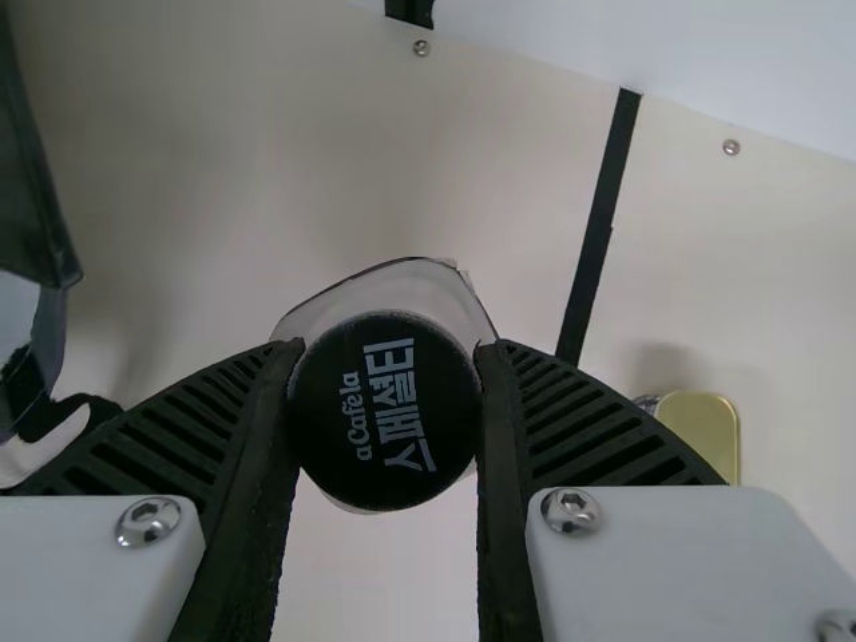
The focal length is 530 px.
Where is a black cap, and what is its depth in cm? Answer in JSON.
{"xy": [384, 393], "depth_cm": 9.8}
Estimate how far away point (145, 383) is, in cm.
35.7
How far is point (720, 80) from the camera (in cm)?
37.7
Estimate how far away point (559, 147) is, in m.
0.40
